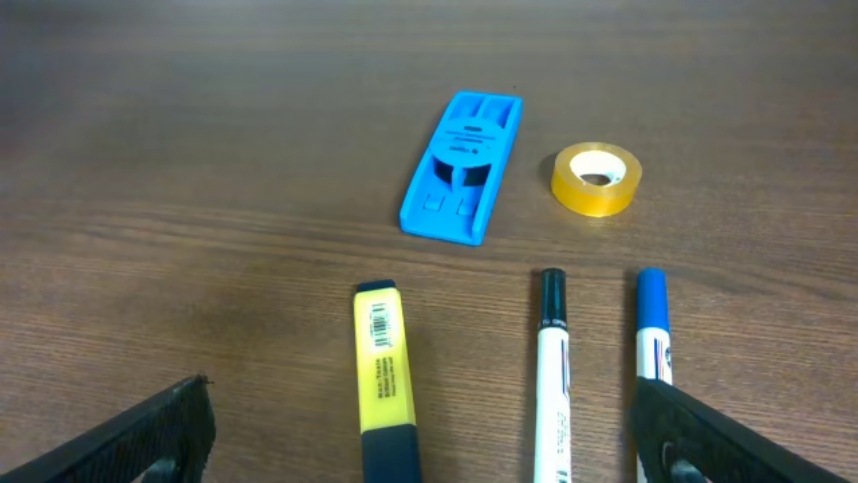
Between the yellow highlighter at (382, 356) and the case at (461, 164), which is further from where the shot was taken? case
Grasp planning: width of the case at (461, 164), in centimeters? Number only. 5.6
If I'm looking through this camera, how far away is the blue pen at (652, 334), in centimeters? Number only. 21.3
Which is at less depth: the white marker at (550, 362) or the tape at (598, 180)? white marker
